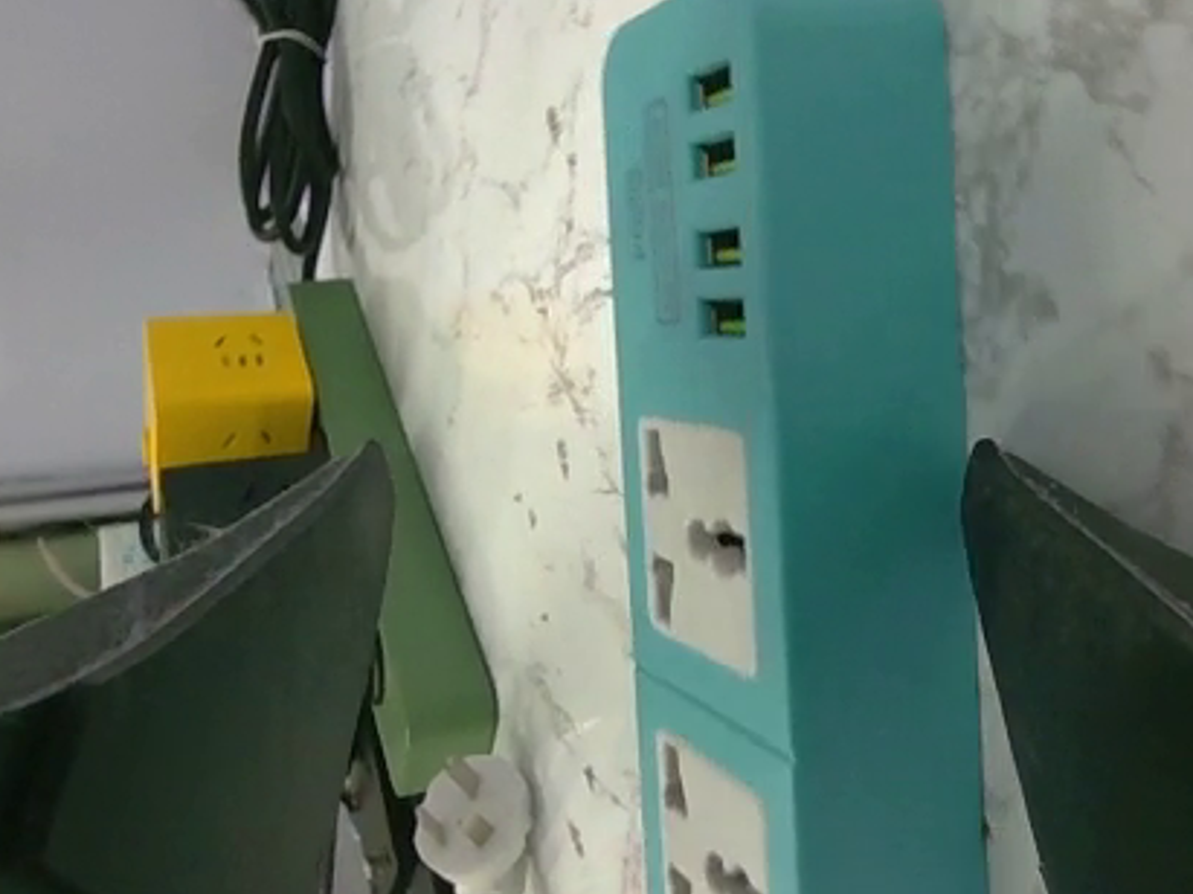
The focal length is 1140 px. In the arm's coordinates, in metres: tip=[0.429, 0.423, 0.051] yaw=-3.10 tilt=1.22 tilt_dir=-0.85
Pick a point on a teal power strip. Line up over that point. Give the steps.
Teal power strip: pixel (773, 105)
Going straight down, the gripper lands at: (731, 471)
Offset right in the picture ≈ 0.009 m
Offset up in the picture ≈ 0.048 m
Picture right, in the arm's axes = (cos(yaw), sin(yaw)) = (cos(-3.10), sin(-3.10)) = (-0.999, -0.042)
Picture up, in the arm's axes = (-sin(yaw), cos(yaw)) = (0.042, -0.999)
Move = offset right × picture right + offset up × picture up = 0.009 × (-0.999, -0.042) + 0.048 × (0.042, -0.999) = (-0.007, -0.048) m
Target = tip + move = (0.429, 0.423) + (-0.007, -0.048) = (0.422, 0.375) m
Length of the move = √((-0.007)² + (-0.048)²) = 0.049 m
Lined up already (within 0.02 m)? 0.049 ≥ 0.02, so no
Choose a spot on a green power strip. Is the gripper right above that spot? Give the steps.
Green power strip: pixel (439, 709)
Going straight down, the gripper lands at: (731, 471)
Offset right in the picture ≈ -0.212 m
Offset up in the picture ≈ -0.109 m
Picture right, in the arm's axes = (cos(yaw), sin(yaw)) = (cos(-3.10), sin(-3.10)) = (-0.999, -0.042)
Picture up, in the arm's axes = (-sin(yaw), cos(yaw)) = (0.042, -0.999)
Move = offset right × picture right + offset up × picture up = -0.212 × (-0.999, -0.042) + (-0.109) × (0.042, -0.999) = (0.207, 0.118) m
Target = tip + move = (0.429, 0.423) + (0.207, 0.118) = (0.636, 0.541) m
Length of the move = √(0.207² + 0.118²) = 0.238 m
Lined up (within 0.02 m)? 0.238 ≥ 0.02, so no
